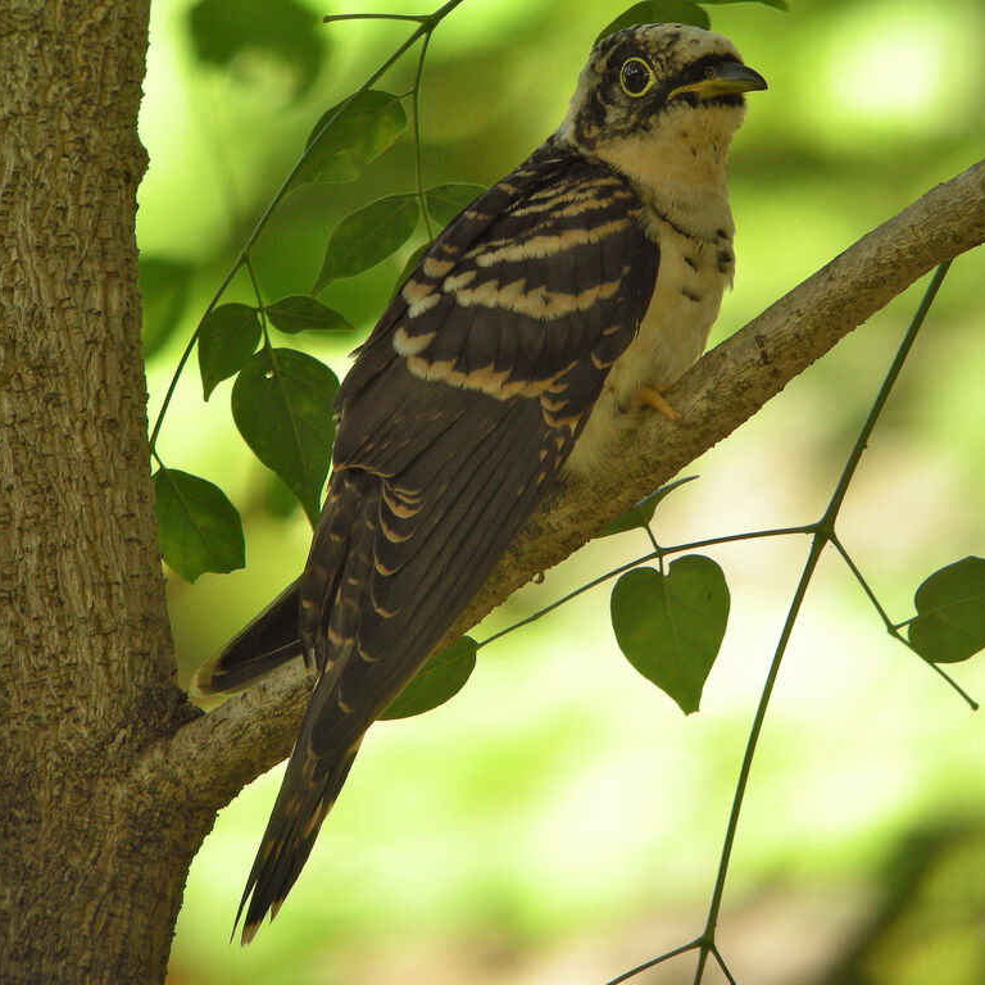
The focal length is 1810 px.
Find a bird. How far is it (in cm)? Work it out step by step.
Position in the image: (496, 391)
Opposite edges: (240, 917), (720, 37)
Apparent span = sqrt((720 - 240)^2 + (917 - 37)^2) = 1002 px
Physical span: about 24.4 cm
Depth = focal length * physical span / apparent span = 1810 * 24.4 / 1002 = 44.1 cm
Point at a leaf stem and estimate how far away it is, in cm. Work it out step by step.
Position in the image: (643, 561)
Opposite edges: (477, 645), (815, 525)
Apparent span = sqrt((815 - 477)^2 + (645 - 525)^2) = 359 px
Physical span: about 8.2 cm
Depth = focal length * physical span / apparent span = 1810 * 8.2 / 359 = 41.3 cm
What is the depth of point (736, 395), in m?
0.395
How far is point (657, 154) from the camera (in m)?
0.477
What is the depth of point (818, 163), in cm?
53.6
